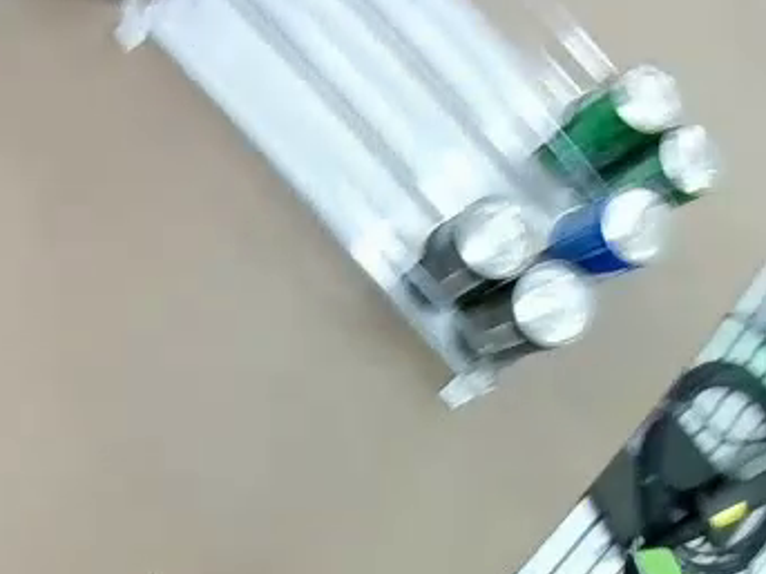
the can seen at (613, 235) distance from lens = 48 cm
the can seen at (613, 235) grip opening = 5 cm
